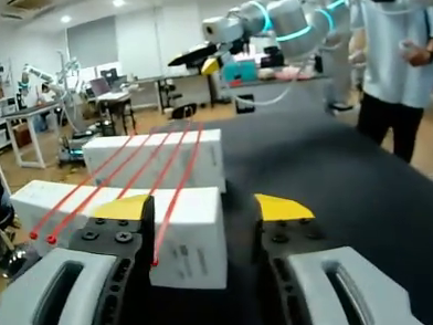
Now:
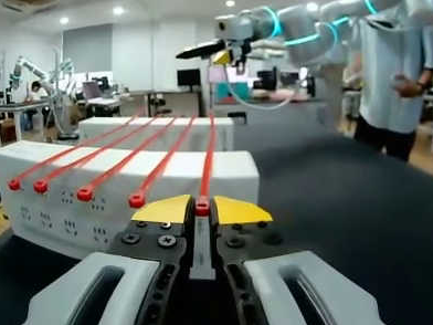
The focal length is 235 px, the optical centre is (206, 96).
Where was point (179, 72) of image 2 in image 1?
hidden
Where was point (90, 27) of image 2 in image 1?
[92, 21]
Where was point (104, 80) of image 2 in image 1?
[112, 71]
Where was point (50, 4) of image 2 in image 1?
[49, 6]
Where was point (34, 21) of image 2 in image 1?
[36, 24]
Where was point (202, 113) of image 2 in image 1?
[213, 96]
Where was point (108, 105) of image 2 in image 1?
[119, 99]
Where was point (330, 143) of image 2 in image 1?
[332, 136]
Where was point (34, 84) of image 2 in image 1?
[44, 86]
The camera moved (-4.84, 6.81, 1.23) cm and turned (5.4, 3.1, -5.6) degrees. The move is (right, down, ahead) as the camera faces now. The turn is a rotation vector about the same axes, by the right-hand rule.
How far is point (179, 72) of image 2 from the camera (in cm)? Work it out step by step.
In image 1: hidden, so can't triangulate
Depth by eye ≈ 494.2 cm
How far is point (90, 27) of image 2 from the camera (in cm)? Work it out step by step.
In image 1: (92, 21)
Lens distortion: too large to triangulate
Depth by eye ≈ 549.2 cm
